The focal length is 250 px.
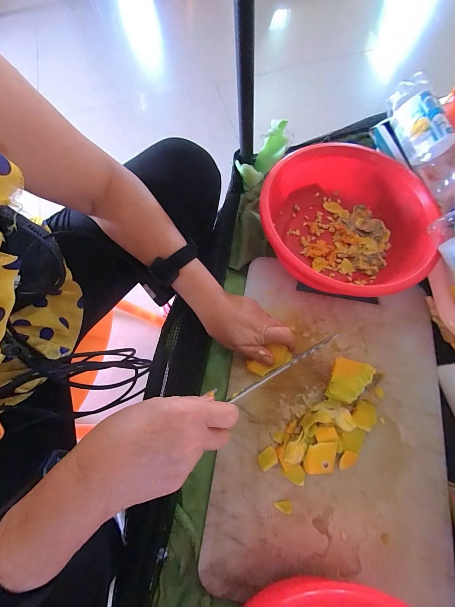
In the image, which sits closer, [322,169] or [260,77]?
[322,169]

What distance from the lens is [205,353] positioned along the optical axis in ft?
1.353

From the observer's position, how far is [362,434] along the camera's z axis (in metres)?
0.355

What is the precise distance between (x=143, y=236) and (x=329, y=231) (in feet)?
1.121

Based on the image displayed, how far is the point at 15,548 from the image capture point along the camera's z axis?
168mm

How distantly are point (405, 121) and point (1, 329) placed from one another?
2.063ft

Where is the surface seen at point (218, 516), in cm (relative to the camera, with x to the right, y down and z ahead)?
(-1.2, 28.4, 33.4)

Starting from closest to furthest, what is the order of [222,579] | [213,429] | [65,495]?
[65,495] < [213,429] < [222,579]

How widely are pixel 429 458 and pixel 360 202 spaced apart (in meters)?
0.437

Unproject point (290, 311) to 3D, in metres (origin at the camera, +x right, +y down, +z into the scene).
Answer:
(0.107, 0.013, 0.430)

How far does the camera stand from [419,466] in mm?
354

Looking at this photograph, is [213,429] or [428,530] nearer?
[213,429]

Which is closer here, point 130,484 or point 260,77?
point 130,484

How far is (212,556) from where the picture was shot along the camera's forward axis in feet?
1.055

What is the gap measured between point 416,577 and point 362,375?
247mm

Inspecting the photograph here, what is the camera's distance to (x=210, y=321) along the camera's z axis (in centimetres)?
35.5

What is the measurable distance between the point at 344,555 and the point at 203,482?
0.640ft

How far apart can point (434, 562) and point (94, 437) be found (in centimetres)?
44.6

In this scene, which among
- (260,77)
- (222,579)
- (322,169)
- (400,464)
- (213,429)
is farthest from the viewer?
(260,77)

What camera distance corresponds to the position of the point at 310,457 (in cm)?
34.5

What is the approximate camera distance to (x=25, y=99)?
19.7cm

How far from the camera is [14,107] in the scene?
0.631ft

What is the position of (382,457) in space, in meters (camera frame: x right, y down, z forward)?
(0.219, 0.218, 0.356)
